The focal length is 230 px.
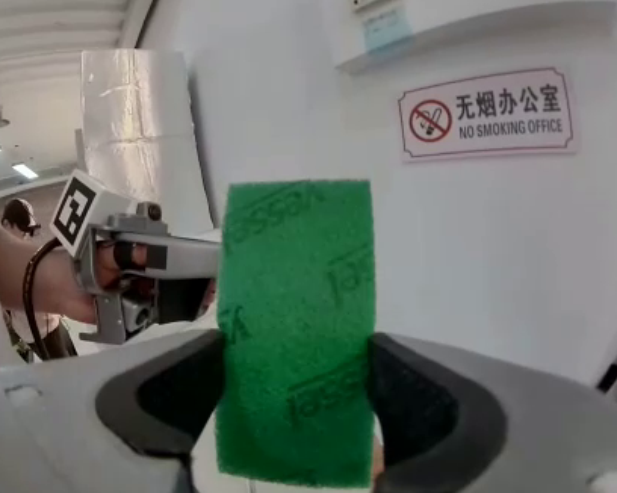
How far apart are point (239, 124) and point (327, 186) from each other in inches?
24.82

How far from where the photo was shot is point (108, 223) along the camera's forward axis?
15.8 cm

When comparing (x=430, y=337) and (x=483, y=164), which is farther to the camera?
(x=430, y=337)

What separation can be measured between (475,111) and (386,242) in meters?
0.268

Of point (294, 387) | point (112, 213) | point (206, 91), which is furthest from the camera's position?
point (206, 91)

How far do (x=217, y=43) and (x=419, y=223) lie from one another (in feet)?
2.673

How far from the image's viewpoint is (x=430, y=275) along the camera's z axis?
0.383 metres

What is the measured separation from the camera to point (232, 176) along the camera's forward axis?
683 mm

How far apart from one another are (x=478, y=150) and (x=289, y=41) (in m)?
0.452

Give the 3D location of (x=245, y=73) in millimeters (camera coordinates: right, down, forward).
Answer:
(-173, -476, 512)

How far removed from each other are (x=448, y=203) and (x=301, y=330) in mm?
341

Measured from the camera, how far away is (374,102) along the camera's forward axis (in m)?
0.348

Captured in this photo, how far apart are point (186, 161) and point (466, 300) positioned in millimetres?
876

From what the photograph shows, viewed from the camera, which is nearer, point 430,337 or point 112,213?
point 112,213

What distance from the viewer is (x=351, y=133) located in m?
0.397

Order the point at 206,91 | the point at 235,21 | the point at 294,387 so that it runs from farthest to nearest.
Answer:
the point at 206,91 → the point at 235,21 → the point at 294,387

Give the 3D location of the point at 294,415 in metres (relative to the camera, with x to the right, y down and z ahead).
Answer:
(-0.005, 0.072, 0.088)

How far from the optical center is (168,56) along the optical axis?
0.574 meters

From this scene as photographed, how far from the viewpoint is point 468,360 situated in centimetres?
6.0

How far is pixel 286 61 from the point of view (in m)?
0.421

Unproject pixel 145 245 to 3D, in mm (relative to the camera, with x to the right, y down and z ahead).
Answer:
(-130, 2, 159)

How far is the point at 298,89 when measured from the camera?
1.420 feet
